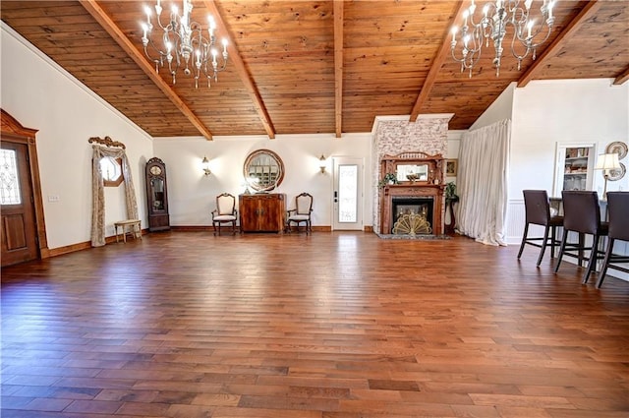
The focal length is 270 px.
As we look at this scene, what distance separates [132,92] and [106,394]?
243 inches

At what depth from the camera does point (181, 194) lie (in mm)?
7867

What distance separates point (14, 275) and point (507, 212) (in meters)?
8.53

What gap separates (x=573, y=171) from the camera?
567cm

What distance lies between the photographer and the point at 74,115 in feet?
17.6

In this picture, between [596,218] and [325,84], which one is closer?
[596,218]

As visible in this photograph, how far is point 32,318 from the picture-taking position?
2539mm

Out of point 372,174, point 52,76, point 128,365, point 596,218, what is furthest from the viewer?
point 372,174

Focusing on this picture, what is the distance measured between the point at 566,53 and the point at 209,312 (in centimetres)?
692

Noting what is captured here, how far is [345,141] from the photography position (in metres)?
7.42

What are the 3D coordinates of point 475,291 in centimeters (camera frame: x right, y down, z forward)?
(186, 95, 308)

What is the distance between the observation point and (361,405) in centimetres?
150

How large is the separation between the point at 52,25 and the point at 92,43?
1.63 feet

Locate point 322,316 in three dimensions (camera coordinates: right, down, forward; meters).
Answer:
(0.08, 1.02, 2.53)

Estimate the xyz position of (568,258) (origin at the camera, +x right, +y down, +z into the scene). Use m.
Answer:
(4.15, 0.80, 4.36)

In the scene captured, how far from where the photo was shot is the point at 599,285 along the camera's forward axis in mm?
3137

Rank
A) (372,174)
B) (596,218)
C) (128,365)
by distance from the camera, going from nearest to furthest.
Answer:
1. (128,365)
2. (596,218)
3. (372,174)

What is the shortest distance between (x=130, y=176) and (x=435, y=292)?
721 cm

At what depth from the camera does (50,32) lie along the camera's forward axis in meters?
4.33

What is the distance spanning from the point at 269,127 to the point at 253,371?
6068 mm

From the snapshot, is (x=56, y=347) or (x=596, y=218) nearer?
(x=56, y=347)

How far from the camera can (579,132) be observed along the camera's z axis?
5.34m

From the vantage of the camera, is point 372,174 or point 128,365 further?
point 372,174
